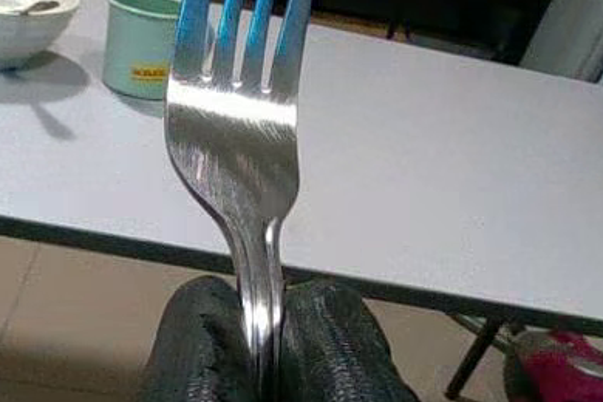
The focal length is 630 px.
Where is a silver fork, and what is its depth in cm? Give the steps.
Pixel: (231, 130)
Edge pixels: (168, 146), (295, 159)
Size in the image = √((295 − 168)² + (159 − 146)²) = 128 px
Actual size ≈ 2.5 cm
Depth = focal length × actual size ÷ size in the image = 630 × 2.5 ÷ 128 = 12.3 cm
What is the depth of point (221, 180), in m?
0.109
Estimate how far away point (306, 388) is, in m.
0.070
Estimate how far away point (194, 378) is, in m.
0.064
